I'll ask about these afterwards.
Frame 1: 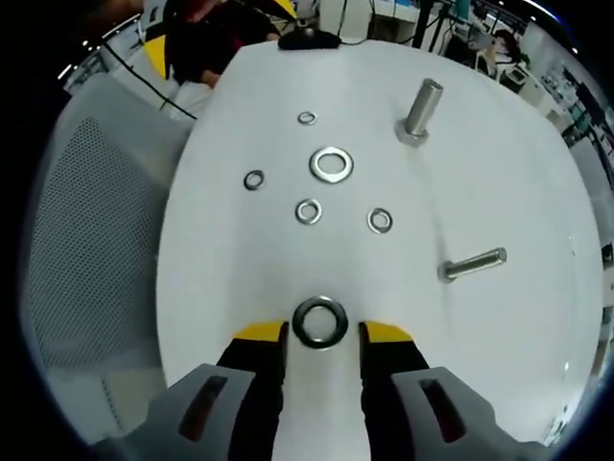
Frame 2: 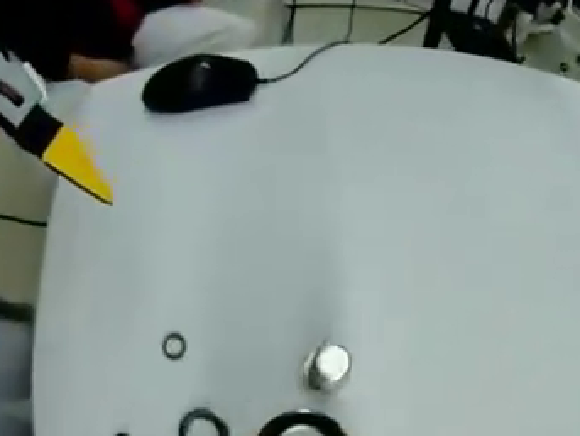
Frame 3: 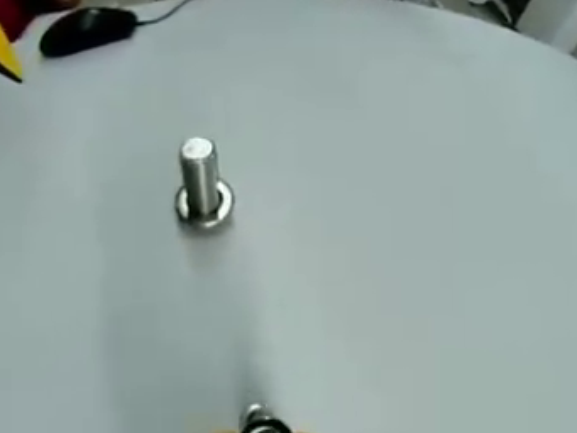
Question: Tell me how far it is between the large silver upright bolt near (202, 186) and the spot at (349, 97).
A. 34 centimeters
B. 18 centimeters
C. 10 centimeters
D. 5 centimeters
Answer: B

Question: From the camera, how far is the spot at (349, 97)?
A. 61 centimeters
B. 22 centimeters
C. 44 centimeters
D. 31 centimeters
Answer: D

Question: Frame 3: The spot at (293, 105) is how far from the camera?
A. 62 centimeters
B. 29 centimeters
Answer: B

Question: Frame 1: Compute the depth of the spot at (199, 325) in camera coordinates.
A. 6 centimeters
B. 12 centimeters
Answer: B

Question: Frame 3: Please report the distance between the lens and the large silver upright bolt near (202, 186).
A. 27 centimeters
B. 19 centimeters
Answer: B

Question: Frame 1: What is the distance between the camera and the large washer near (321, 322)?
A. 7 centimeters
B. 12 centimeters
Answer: B

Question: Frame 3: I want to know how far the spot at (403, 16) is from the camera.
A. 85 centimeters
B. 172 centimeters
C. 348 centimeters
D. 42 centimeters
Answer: D

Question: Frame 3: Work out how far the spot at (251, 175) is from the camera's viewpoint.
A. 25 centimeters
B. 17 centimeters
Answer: A

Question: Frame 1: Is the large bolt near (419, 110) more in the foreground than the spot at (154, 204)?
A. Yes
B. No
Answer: A

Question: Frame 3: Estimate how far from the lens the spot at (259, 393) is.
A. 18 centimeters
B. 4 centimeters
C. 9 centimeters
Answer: A

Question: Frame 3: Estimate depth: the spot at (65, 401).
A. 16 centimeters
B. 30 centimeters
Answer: A

